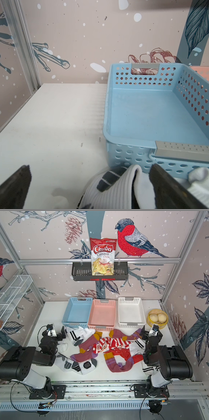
How should the jaws travel relative to themselves to get to the white sock located at column 114, row 186?
right by 1.2 in, down by 2.4 in, forward by 0.9 in
